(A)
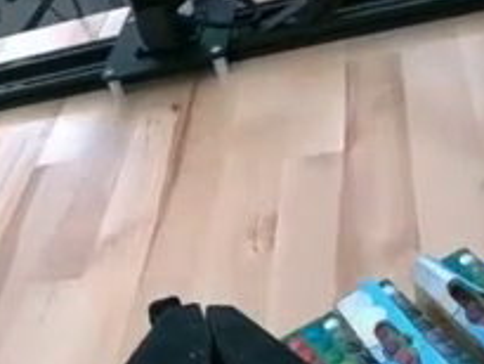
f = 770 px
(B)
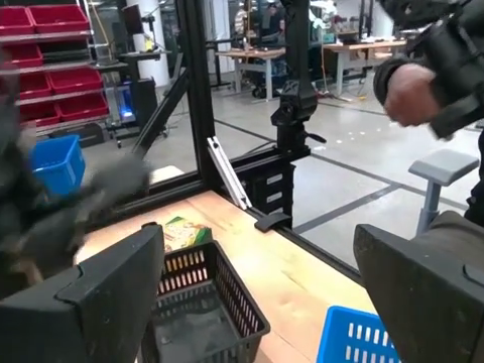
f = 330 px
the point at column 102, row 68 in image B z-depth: 3404 millimetres
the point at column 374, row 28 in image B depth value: 5203 millimetres
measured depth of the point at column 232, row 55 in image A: 722 millimetres
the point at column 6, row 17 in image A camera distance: 3093 millimetres
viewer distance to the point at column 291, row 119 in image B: 750 millimetres
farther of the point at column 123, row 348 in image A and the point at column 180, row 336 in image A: the point at column 123, row 348 in image A
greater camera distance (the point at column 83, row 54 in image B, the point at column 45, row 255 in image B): the point at column 83, row 54 in image B
